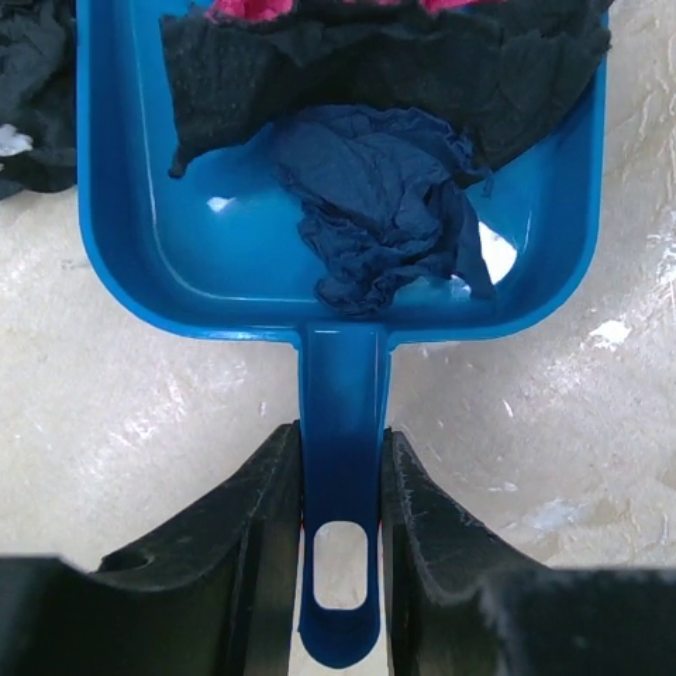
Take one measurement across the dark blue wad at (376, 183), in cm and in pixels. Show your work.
Real span ~ 4.3 cm
Edge pixels: (364, 107), (394, 294)
Span in pixels = sqrt((394 - 364)**2 + (294 - 107)**2) = 189 px
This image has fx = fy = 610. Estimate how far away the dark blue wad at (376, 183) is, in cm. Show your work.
Distance = focal length * real span / span in pixels = 610 * 4.3 / 189 = 13.9 cm
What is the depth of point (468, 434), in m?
0.187
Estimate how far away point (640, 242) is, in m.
0.178
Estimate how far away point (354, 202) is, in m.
0.135
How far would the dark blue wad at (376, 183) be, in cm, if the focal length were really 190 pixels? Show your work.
Distance = focal length * real span / span in pixels = 190 * 4.3 / 189 = 4.3 cm
